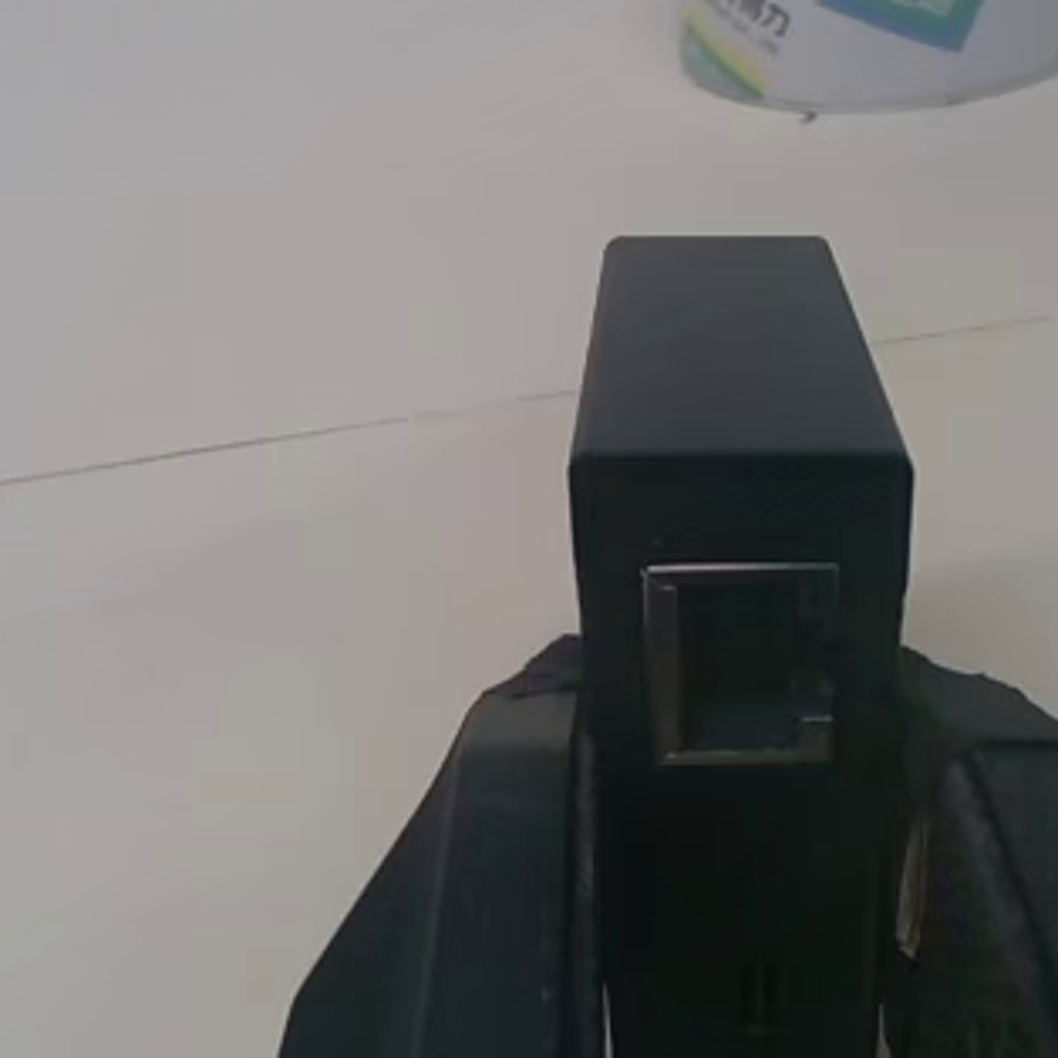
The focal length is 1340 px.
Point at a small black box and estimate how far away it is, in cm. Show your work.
Position in the image: (729, 621)
Endpoints: (587, 690), (894, 690)
Apparent size = 894 - 587 = 307 px
Physical size ≈ 1.9 cm
Distance from the camera = focal length × physical size / apparent size = 1340 × 1.9 / 307 = 8.3 cm
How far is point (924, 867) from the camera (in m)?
0.077
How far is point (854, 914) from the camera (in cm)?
8.6
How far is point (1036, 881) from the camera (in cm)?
6.6
